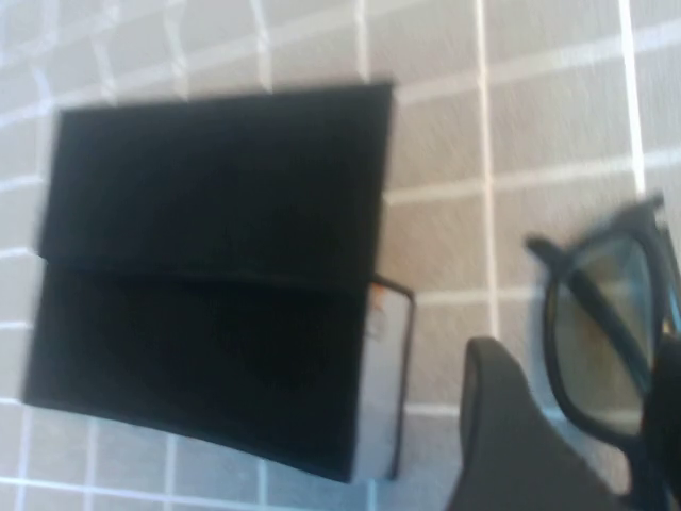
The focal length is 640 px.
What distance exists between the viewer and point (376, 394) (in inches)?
8.43

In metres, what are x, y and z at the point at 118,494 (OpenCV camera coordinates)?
(-0.098, 0.107, 0.297)

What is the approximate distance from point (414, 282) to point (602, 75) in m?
0.097

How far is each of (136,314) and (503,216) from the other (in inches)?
5.93

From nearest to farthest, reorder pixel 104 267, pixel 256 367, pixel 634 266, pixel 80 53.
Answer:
1. pixel 634 266
2. pixel 256 367
3. pixel 104 267
4. pixel 80 53

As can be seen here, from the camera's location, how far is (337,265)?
21.7 centimetres

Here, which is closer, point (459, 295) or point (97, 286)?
point (459, 295)

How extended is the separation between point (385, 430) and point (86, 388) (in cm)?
13.2

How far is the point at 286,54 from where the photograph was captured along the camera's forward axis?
11.23 inches

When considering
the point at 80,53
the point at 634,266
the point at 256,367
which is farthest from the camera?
the point at 80,53

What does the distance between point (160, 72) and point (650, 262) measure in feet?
0.791

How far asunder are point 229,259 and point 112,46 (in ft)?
0.562

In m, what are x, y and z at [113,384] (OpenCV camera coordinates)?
(-0.089, 0.050, 0.264)

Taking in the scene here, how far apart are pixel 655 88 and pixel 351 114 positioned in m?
0.100

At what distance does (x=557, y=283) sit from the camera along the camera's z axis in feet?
0.710

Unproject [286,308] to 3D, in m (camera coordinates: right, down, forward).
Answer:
(-0.016, 0.016, 0.227)

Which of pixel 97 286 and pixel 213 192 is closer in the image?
pixel 213 192

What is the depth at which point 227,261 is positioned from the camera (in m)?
0.241

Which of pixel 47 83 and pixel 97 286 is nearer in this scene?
pixel 97 286

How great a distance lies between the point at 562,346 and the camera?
213mm

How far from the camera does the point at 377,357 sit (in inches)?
8.44

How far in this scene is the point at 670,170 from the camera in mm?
207

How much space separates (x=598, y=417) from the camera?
206 millimetres
